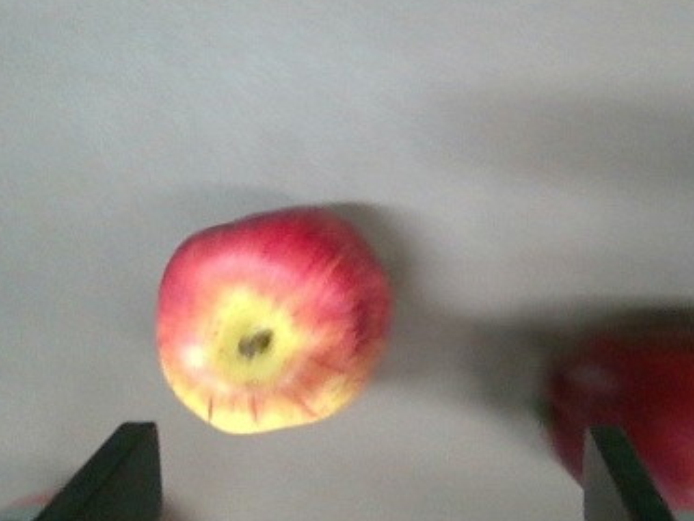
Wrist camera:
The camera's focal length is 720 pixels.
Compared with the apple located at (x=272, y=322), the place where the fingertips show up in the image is lower.
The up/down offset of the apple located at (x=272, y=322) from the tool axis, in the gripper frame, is 0.021 metres up.
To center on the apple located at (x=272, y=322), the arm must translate left.
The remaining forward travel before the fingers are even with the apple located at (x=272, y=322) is 0.044 metres.
